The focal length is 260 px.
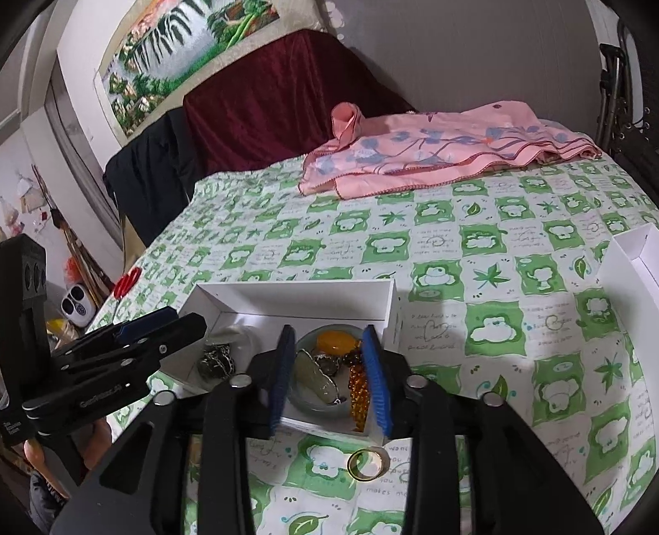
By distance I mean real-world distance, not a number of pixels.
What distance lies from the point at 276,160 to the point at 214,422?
1.947ft

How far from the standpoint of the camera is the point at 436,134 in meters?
0.384

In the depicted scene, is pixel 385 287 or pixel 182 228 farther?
pixel 182 228

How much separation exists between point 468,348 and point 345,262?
140 mm

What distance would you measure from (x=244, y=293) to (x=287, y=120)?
1.447ft

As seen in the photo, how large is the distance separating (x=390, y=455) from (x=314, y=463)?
0.046 metres

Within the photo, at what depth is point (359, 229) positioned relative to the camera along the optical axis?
27.8 cm

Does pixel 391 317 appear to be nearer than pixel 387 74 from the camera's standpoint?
Yes

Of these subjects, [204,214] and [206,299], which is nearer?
[206,299]

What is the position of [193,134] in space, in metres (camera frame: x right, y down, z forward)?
(-0.379, -0.373, 0.576)

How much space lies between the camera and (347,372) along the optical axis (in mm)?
160

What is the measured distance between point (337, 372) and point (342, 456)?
57 mm

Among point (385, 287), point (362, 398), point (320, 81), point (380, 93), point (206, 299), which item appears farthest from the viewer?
point (380, 93)

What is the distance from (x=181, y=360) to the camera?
193 millimetres

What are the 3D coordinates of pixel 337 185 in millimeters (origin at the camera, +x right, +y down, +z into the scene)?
(11, -109, 331)

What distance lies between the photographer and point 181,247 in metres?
0.418

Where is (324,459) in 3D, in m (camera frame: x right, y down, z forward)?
(-0.003, 0.116, 0.124)

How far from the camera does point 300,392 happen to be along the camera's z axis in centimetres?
15.8

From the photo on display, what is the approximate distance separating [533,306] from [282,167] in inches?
20.08

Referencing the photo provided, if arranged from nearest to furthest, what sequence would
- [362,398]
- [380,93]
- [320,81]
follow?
[362,398] → [320,81] → [380,93]

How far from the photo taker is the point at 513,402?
10.8cm

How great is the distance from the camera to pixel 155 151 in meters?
0.706

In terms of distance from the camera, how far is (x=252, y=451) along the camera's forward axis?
137mm
